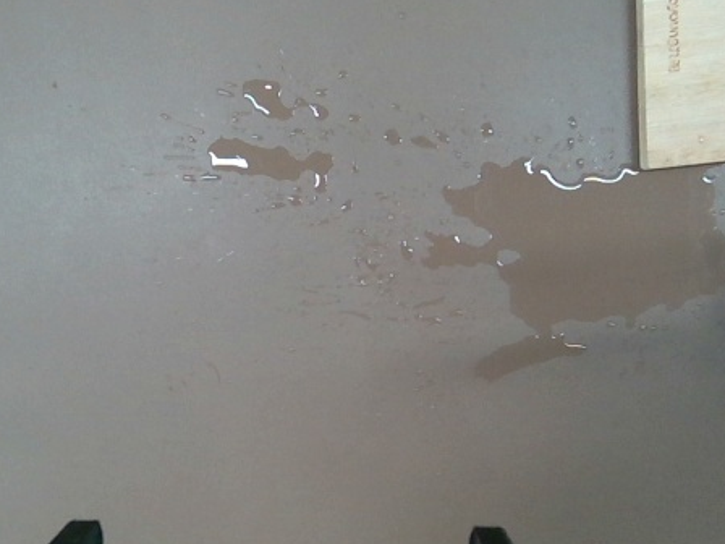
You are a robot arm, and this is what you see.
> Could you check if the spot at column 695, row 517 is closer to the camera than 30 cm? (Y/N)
N
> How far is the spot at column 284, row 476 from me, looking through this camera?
approx. 63.8 cm
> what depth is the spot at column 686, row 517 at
approx. 66.4 cm
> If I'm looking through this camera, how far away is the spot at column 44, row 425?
approx. 61.9 cm
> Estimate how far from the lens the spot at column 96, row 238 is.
approx. 60.3 cm
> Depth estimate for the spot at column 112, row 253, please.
approx. 60.6 cm
